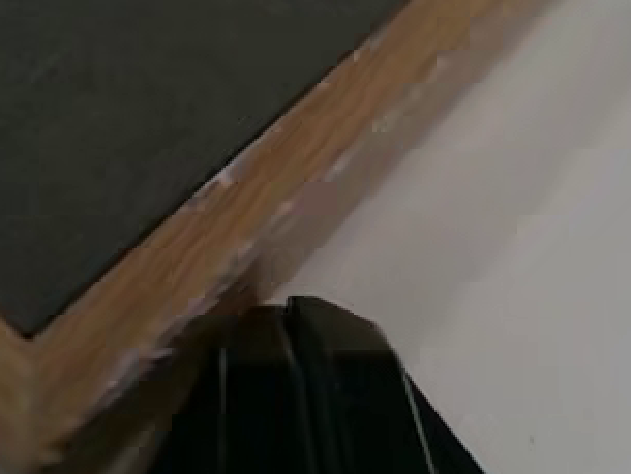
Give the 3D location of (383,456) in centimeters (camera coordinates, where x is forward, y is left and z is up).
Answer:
(6.5, -0.5, -1.7)

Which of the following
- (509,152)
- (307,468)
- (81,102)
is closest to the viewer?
(307,468)

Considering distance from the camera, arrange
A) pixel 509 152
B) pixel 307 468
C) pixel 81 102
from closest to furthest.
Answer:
pixel 307 468
pixel 81 102
pixel 509 152

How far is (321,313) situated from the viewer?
0.238ft

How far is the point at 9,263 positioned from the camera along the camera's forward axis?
76mm

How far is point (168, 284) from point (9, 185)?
2.0 cm

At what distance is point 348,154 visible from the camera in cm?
9.0

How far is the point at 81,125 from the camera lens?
0.086 m

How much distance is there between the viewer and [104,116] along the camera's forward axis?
0.087m

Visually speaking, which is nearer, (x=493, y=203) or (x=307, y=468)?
(x=307, y=468)

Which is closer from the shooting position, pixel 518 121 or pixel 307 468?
pixel 307 468

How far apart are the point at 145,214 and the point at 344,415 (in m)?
0.030

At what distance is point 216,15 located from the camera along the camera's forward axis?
0.097 m

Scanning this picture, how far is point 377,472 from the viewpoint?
6.4cm

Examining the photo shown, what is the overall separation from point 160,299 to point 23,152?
0.023 m

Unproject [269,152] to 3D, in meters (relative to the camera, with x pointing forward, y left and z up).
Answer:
(0.086, 0.005, 0.009)

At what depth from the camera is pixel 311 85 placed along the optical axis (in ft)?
0.308

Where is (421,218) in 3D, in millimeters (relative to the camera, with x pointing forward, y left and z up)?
(116, -14, 3)

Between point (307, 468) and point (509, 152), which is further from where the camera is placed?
point (509, 152)

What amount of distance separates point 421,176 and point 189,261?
0.050m

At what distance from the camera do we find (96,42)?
9.2 cm

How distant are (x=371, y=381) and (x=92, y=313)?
0.026m
